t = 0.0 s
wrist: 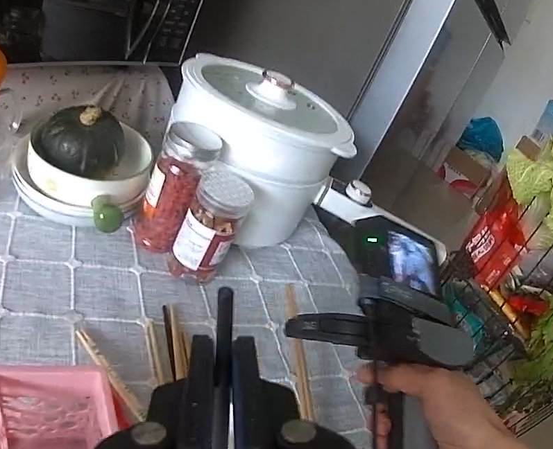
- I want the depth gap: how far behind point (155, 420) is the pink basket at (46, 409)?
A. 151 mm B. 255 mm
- A
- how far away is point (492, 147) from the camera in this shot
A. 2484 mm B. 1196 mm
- A
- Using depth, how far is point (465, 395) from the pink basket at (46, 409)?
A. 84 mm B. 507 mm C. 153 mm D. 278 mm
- D
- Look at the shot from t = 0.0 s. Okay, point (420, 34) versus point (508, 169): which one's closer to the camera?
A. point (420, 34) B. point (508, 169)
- B
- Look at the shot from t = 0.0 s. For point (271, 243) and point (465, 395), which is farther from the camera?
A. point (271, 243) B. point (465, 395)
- A
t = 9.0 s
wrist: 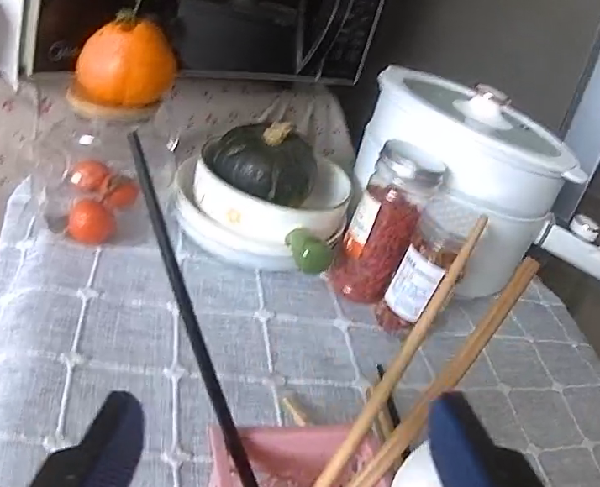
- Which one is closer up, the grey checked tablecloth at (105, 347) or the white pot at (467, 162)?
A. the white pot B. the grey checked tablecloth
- B
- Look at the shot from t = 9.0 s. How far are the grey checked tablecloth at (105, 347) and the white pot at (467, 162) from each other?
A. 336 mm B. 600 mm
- A
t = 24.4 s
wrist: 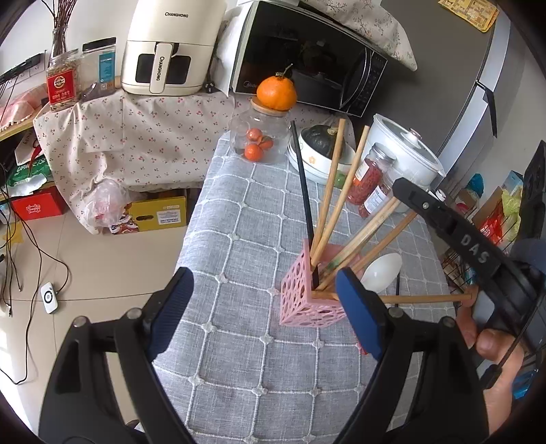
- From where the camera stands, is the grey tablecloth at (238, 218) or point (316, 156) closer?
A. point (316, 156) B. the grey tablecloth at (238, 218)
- B
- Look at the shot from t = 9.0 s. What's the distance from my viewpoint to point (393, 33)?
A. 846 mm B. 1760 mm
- A
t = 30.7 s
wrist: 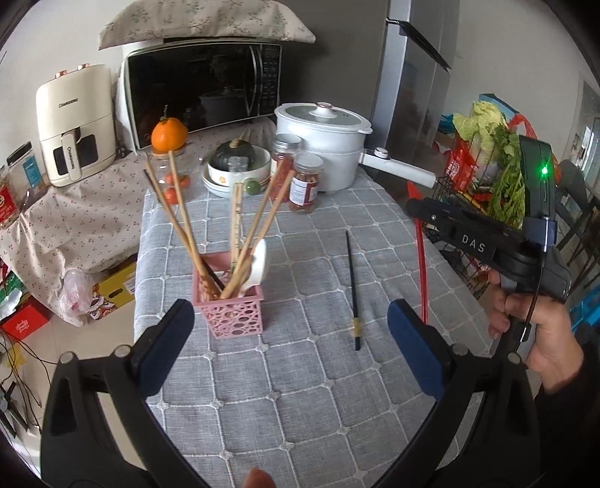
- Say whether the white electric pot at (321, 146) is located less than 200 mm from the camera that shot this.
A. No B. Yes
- A
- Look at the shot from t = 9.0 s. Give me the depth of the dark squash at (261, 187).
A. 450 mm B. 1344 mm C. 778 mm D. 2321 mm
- A
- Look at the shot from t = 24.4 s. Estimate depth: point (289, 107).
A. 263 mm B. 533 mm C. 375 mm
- C
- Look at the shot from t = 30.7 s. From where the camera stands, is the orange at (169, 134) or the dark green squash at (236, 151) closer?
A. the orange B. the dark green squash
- A
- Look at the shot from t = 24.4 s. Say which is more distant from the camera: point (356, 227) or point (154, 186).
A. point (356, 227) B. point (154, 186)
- B
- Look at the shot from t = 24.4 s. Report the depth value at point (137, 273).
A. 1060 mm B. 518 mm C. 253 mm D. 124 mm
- B
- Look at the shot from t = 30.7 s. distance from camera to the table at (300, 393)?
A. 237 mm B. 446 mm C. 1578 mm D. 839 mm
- A
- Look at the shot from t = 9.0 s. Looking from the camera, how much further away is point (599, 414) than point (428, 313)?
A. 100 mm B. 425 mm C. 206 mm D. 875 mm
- C
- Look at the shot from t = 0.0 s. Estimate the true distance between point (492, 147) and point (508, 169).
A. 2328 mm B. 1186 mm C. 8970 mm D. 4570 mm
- A
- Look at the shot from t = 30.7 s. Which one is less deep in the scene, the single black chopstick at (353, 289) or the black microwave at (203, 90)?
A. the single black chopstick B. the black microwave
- A
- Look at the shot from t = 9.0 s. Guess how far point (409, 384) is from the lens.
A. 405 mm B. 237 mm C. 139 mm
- A
